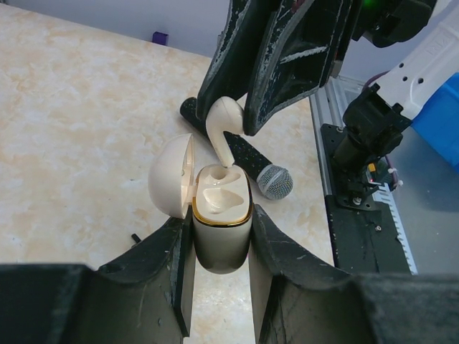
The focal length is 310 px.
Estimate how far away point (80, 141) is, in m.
0.467
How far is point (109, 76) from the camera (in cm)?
57.9
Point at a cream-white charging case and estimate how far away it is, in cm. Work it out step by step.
Location: (216, 193)
Edge pixels: (165, 144), (247, 250)
Apparent size = √((247 - 165)² + (250 - 144)²) = 134 px
Real size ≈ 5.0 cm
Depth = focal length × real size / apparent size = 310 × 5.0 / 134 = 11.6 cm
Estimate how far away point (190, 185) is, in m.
0.122
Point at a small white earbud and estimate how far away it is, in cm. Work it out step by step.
Location: (225, 115)
Edge pixels: (224, 97), (224, 166)
Apparent size = 166 - 97 = 69 px
Real size ≈ 3.0 cm
Depth = focal length × real size / apparent size = 310 × 3.0 / 69 = 13.5 cm
